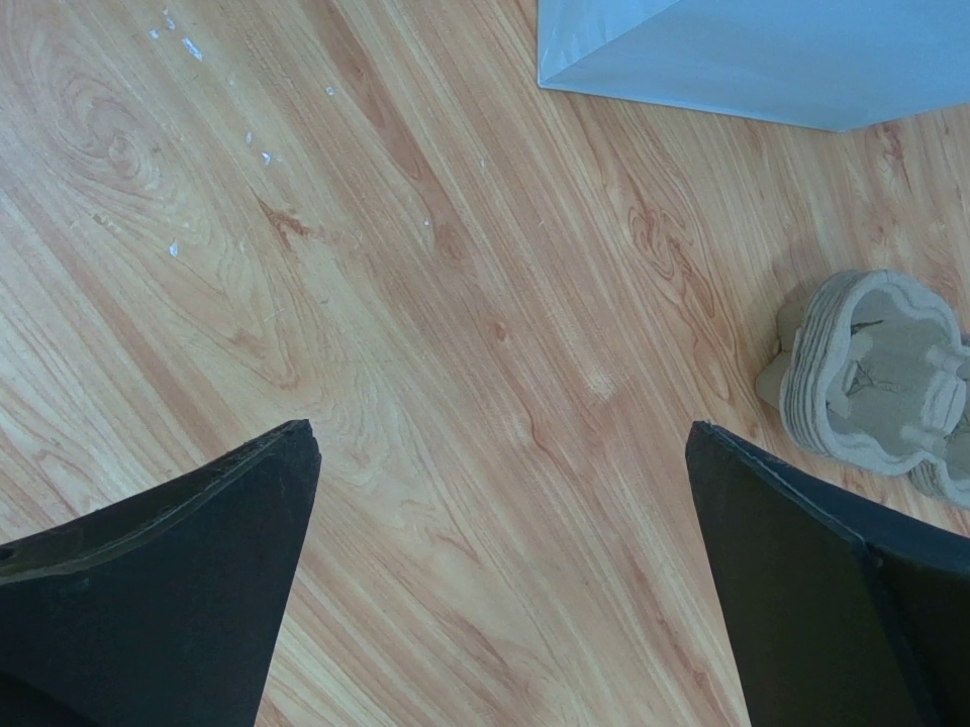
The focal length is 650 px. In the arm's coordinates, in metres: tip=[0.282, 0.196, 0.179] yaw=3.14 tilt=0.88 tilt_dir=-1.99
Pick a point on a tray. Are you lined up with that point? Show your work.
Tray: pixel (915, 387)
Spot straight below the gripper: (350, 366)
Offset right in the image ≈ 0.309 m
Offset up in the image ≈ -0.024 m
Image right, in the arm's axes = (cos(yaw), sin(yaw)) = (cos(3.14), sin(3.14)) = (-1.000, 0.002)
Image up, in the arm's axes = (-sin(yaw), cos(yaw)) = (-0.002, -1.000)
Move = offset right * image right + offset up * image up = 0.309 * (-1.000, 0.002) + (-0.024) * (-0.002, -1.000) = (-0.309, 0.025) m
New position = tip + move = (0.282, 0.196) + (-0.309, 0.025) = (-0.027, 0.221) m
Length of the move = sqrt((-0.309)^2 + 0.025^2) = 0.310 m
Lined up (within 0.02 m)? 0.310 >= 0.02, so no
